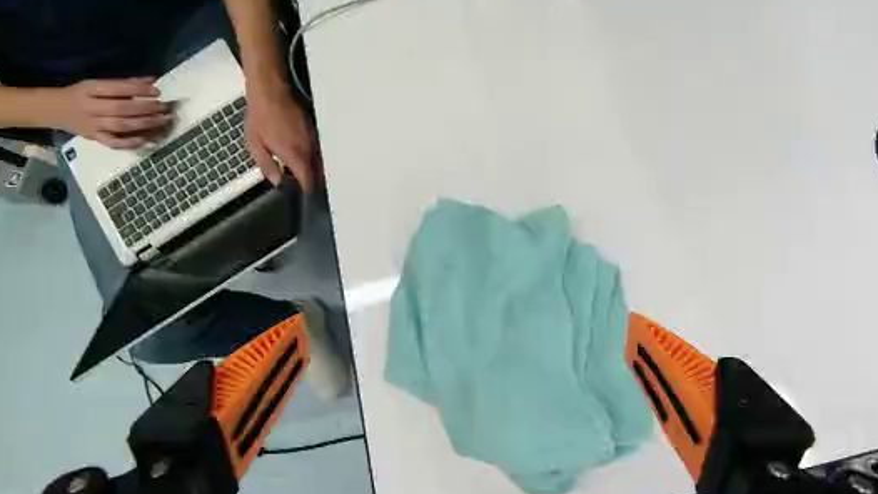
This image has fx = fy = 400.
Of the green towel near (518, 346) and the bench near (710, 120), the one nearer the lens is the green towel.
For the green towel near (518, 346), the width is 0.222 m.
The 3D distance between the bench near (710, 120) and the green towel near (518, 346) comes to 0.255 m.
